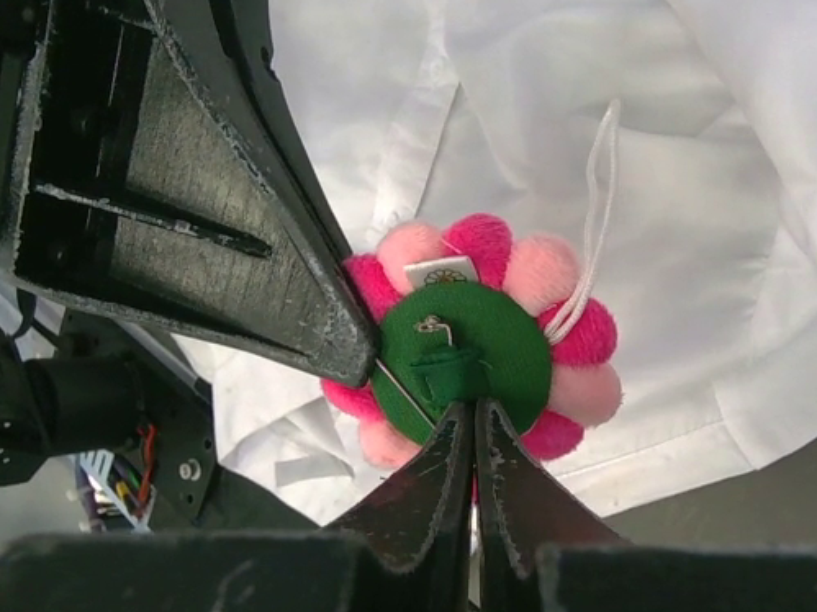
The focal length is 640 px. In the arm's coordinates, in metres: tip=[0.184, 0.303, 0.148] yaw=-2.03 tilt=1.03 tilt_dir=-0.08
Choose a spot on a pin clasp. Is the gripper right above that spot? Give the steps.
Pin clasp: pixel (433, 324)
Going straight down, the gripper lands at: (631, 390)
Error right in the picture: about -0.004 m
Error up in the picture: about 0.019 m
Picture right, in the arm's axes = (cos(yaw), sin(yaw)) = (cos(-2.03), sin(-2.03)) = (-0.443, -0.896)
Picture up, in the arm's axes = (-sin(yaw), cos(yaw)) = (0.896, -0.443)
Move = error right * picture right + error up * picture up = -0.004 * (-0.443, -0.896) + 0.019 * (0.896, -0.443) = (0.019, -0.005) m
New position = tip + move = (0.184, 0.303) + (0.019, -0.005) = (0.203, 0.298) m
Distance to move = sqrt(0.019^2 + (-0.005)^2) = 0.01965 m
Lined up (within 0.02 m)? 0.01965 < 0.02, so yes
